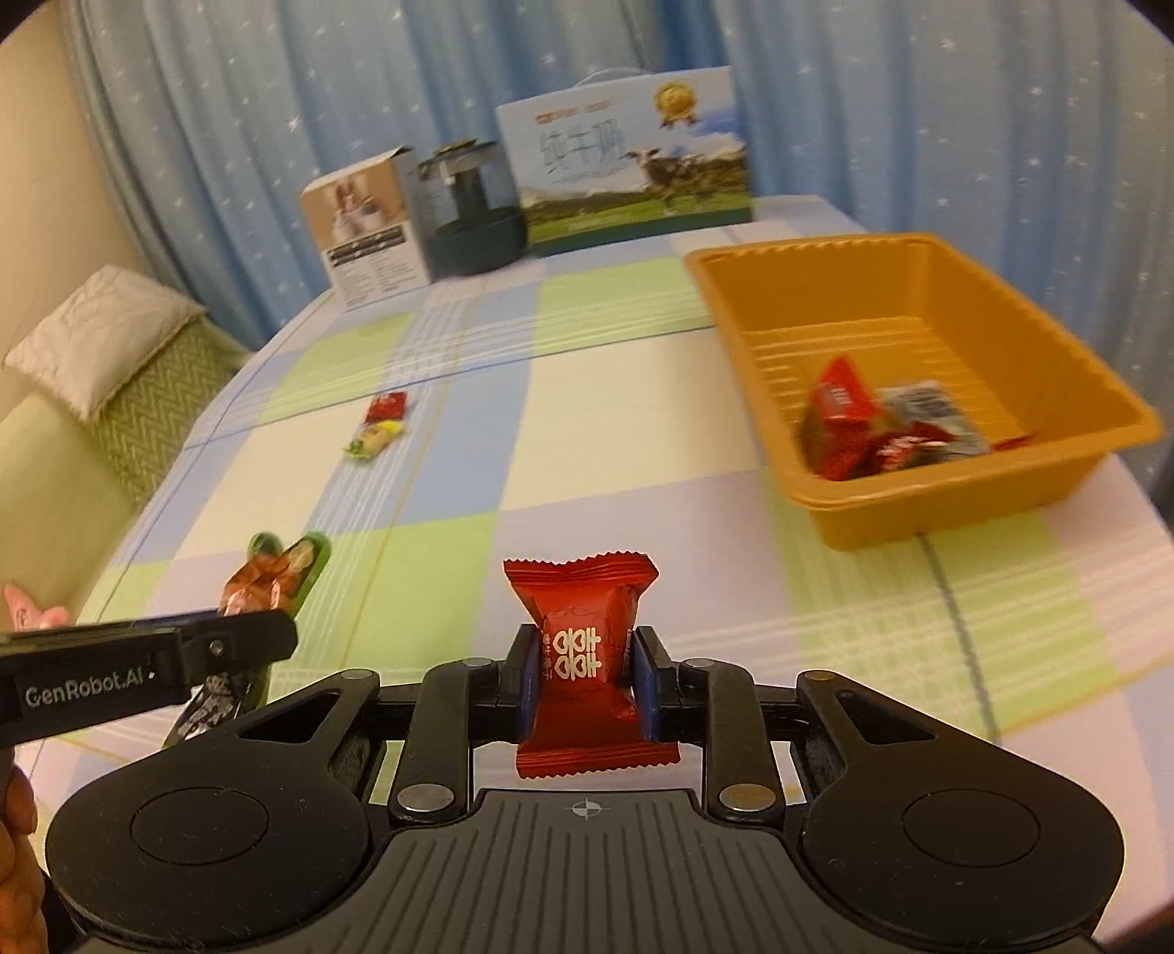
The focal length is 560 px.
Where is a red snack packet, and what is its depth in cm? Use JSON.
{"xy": [580, 604], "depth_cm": 13.6}
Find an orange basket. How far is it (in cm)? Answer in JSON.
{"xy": [907, 306], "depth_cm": 36.5}
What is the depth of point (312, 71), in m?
0.725
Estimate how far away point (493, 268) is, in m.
0.627
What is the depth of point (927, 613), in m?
0.203
